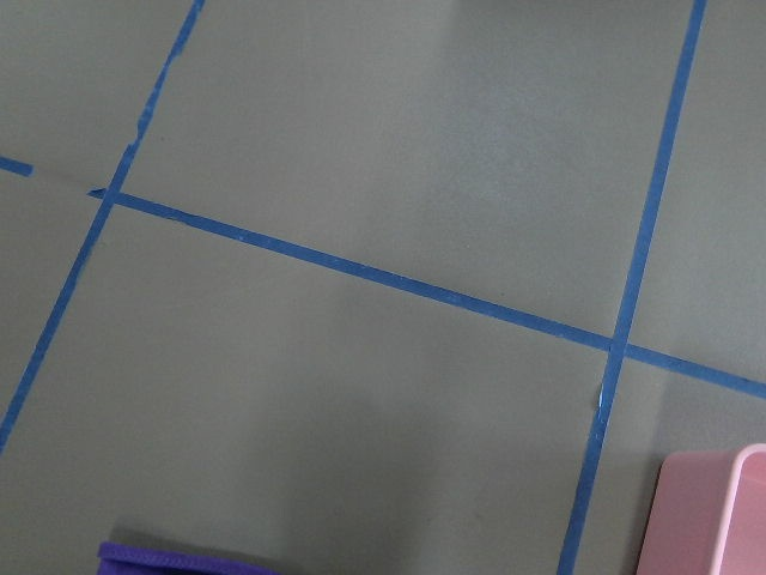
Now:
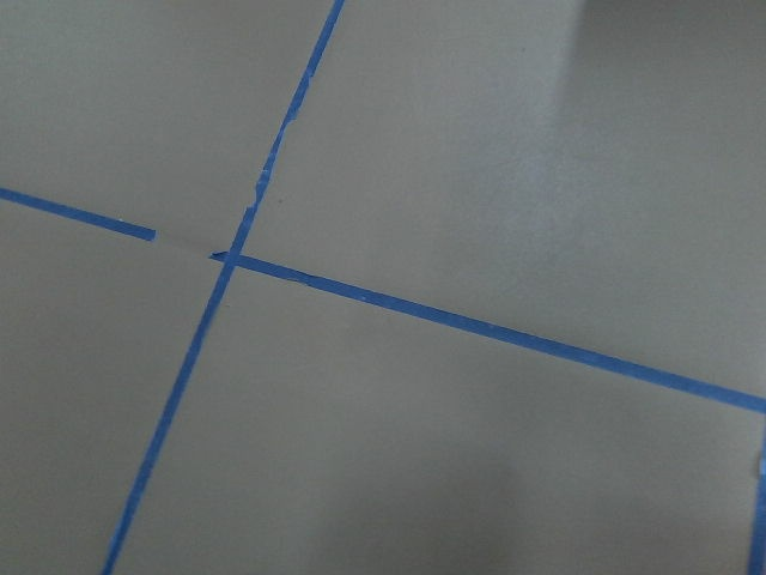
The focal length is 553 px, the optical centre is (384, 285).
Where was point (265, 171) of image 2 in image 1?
[147, 108]
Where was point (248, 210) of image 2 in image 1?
[129, 147]
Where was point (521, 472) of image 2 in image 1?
[383, 405]
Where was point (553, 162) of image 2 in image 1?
[435, 107]
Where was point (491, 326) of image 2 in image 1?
[364, 267]
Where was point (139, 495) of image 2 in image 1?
[12, 428]
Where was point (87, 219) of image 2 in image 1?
out of view
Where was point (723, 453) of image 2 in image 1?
[569, 387]
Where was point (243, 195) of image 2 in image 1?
[124, 132]
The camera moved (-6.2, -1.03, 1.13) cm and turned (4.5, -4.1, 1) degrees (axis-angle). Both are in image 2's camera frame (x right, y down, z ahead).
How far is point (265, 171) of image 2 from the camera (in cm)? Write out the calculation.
Same point in image 1: (147, 108)
Lens distortion: small
With the camera's turn undone = (147, 108) rotated by (-4.5, 4.1, -1) degrees = (194, 162)
Disparity in x = 194 − 265 = -71 px
Pixels from centre = 194 − 384 = -190 px
Depth = (focal length × move right − pixels from centre × move ahead) ÷ disparity = (553 × (-6.2) − (-190) × 1.13) ÷ (-71) = (-3428.6 − (-214.7)) ÷ (-71) = -3213.9 ÷ (-71) = 45.3 cm
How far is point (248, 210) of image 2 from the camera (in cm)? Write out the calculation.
Same point in image 1: (129, 147)
Lens distortion: small
With the camera's turn undone = (129, 147) rotated by (-4.5, 4.1, -1) degrees = (177, 200)
Disparity in x = 177 − 248 = -71 px
Pixels from centre = 177 − 384 = -207 px
Depth = (focal length × move right − pixels from centre × move ahead) ÷ disparity = (553 × (-6.2) − (-207) × 1.13) ÷ (-71) = (-3428.6 − (-233.91)) ÷ (-71) = -3194.69 ÷ (-71) = 45.0 cm
